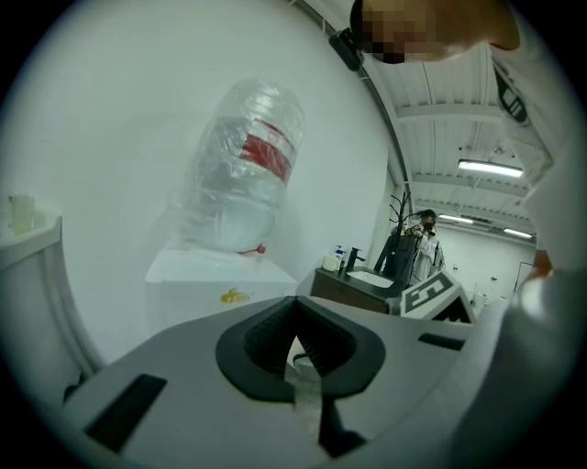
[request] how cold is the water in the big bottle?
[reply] can't tell from a photo.
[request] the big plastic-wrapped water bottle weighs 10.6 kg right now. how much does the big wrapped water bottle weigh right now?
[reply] it weighs 10.6 kg.
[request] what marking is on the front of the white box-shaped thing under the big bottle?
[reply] there's a small yellow logo-like marking on it.
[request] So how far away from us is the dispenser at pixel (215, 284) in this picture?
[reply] Roughly 19.2 centimetres
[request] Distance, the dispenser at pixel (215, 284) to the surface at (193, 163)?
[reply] Roughly 23.5 centimetres
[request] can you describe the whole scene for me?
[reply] it's a fisheye view of a bright indoor room with white walls and strip lights on the ceiling. a large plastic-wrapped water bottle sits upside down on a white unit, and there's a counter with a sink and black faucet further back. a person leans in at the top right, and dark clothes hang on a rack in the background.
